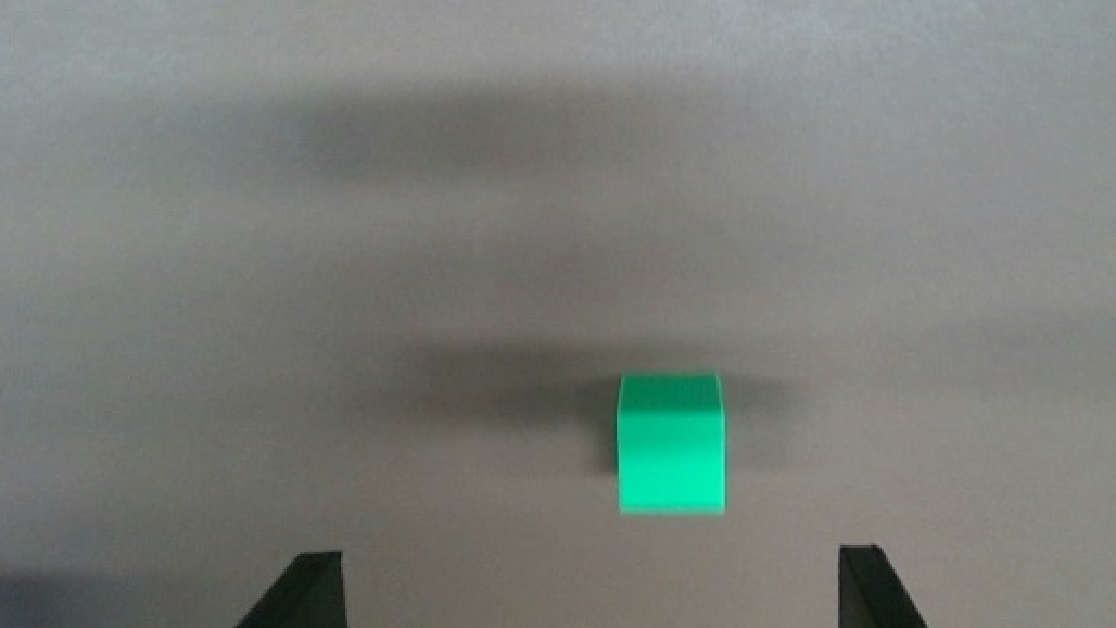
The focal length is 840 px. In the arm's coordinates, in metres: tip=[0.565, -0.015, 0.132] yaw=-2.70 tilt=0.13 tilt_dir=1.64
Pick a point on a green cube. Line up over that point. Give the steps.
Green cube: pixel (669, 442)
Spot straight below the gripper: (630, 341)
Error right in the picture ≈ 0.013 m
Error up in the picture ≈ -0.022 m
Picture right, in the arm's axes = (cos(yaw), sin(yaw)) = (cos(-2.70), sin(-2.70)) = (-0.904, -0.427)
Picture up, in the arm's axes = (-sin(yaw), cos(yaw)) = (0.427, -0.904)
Move = error right × picture right + error up × picture up = 0.013 × (-0.904, -0.427) + (-0.022) × (0.427, -0.904) = (-0.021, 0.014) m
Goal = tip + move = (0.565, -0.015) + (-0.021, 0.014) = (0.544, -0.001) m
Length of the move = √((-0.021)² + 0.014²) = 0.025 m
Lined up already (within 0.02 m)? 0.025 ≥ 0.02, so no
